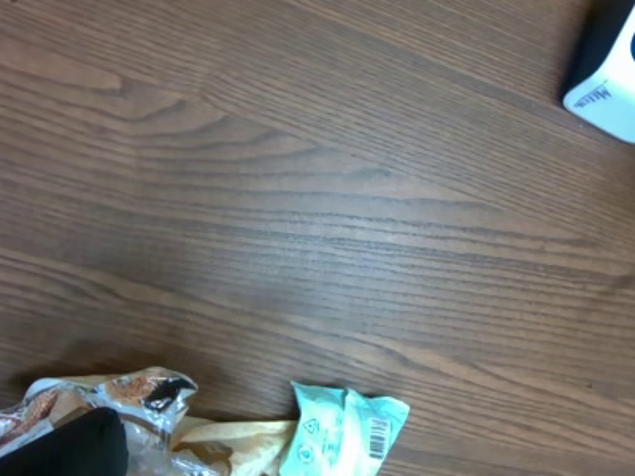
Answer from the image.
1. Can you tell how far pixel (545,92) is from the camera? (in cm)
The depth is 40.1 cm.
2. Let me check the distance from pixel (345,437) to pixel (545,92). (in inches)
approx 12.1 in
